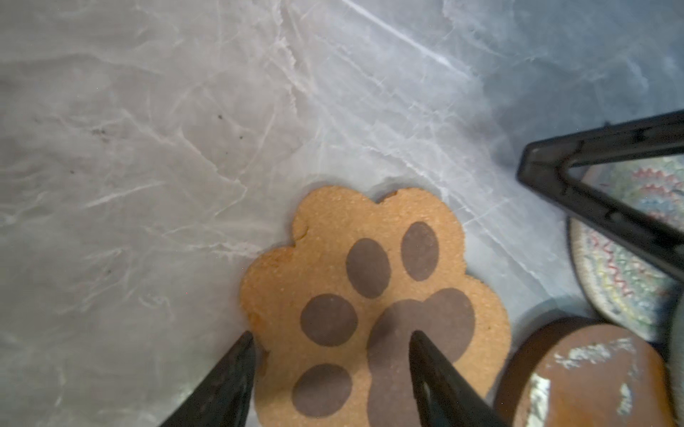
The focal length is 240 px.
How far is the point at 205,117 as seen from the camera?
10.6 cm

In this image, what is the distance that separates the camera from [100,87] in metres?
0.100

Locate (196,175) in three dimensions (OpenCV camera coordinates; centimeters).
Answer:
(-5.9, -1.4, 10.3)

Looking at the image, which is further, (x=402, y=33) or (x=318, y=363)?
(x=402, y=33)

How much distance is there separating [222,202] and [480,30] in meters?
0.163

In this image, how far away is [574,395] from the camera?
11.5 cm

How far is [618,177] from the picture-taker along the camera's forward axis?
0.441 ft

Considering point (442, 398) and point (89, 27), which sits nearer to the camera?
point (442, 398)

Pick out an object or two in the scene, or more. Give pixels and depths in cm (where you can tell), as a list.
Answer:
- paw-print coaster (370, 296): 10.7 cm
- cream woven round (621, 251)

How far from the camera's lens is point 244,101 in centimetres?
10.9

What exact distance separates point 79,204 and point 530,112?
224 millimetres

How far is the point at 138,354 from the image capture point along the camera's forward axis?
3.73 inches

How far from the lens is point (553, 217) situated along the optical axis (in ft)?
0.441

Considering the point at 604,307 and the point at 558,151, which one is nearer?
the point at 558,151

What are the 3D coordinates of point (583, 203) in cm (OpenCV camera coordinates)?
(9.0, -0.2, 8.6)

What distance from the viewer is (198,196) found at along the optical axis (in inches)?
4.06

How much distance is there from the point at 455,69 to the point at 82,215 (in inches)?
7.28

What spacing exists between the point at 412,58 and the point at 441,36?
0.022 meters
